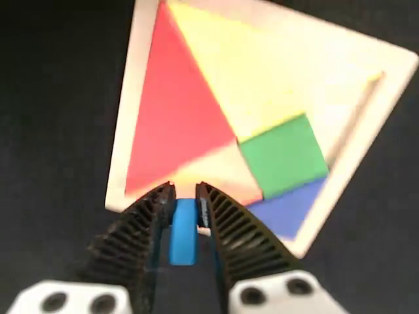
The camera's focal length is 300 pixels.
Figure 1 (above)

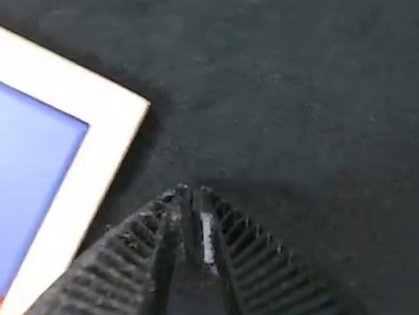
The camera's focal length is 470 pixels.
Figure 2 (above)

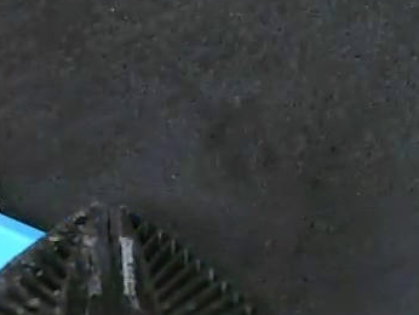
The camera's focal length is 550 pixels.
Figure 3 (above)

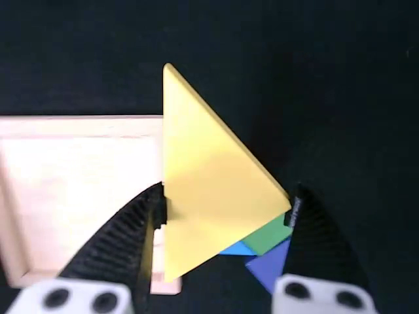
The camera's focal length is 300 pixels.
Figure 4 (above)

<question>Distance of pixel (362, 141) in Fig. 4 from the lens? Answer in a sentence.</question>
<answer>It's 0.172 metres away.</answer>
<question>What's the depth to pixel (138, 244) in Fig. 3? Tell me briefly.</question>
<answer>About 0.114 metres.</answer>
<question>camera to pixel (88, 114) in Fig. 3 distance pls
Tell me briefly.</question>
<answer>0.128 metres.</answer>
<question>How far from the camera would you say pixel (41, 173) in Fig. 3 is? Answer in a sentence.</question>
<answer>I'd estimate 0.128 metres.</answer>
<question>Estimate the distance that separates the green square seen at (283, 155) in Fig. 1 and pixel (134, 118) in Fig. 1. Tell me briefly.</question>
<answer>Roughly 0.078 metres.</answer>
